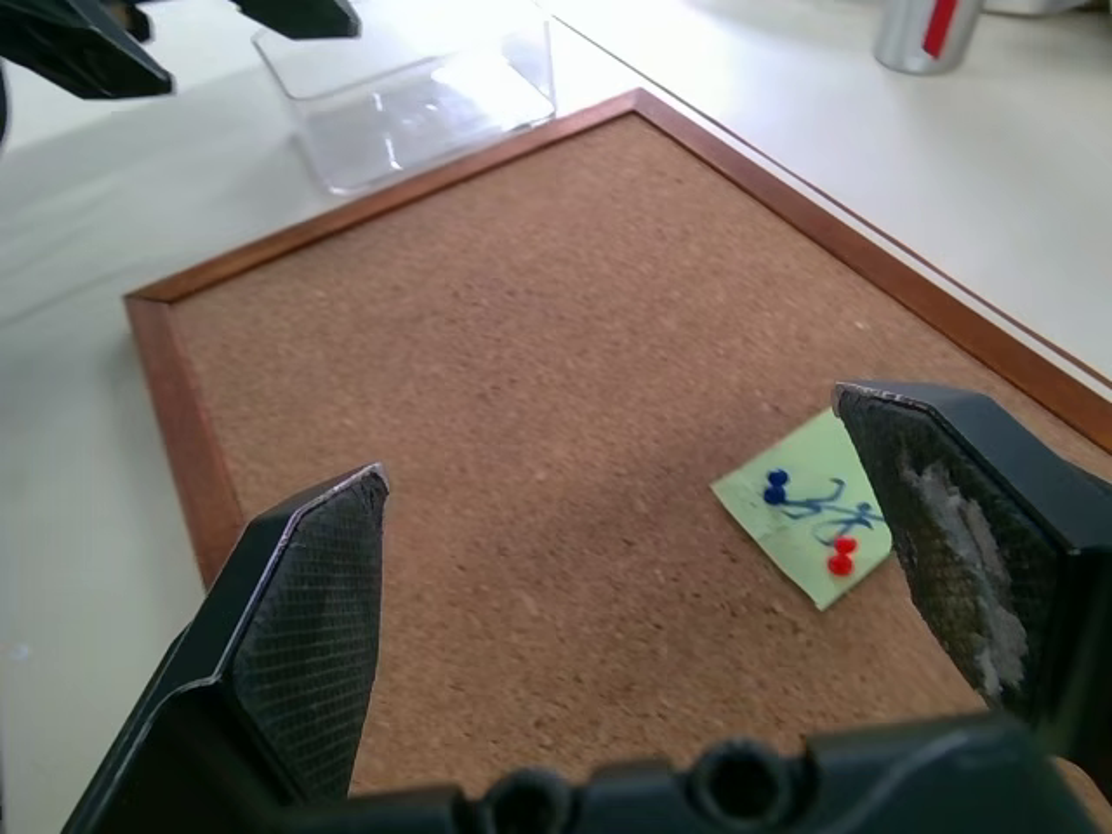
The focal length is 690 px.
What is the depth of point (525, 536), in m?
0.230
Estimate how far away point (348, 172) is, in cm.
36.6
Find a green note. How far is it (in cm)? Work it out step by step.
Position in the image: (831, 503)
Endpoints: (771, 448), (859, 581)
Apparent span = √((859 − 771)² + (581 − 448)²) = 159 px
Actual span ≈ 5.4 cm
Distance from the camera = focal length × actual span / apparent span = 690 × 5.4 / 159 = 23.4 cm
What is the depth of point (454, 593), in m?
0.218
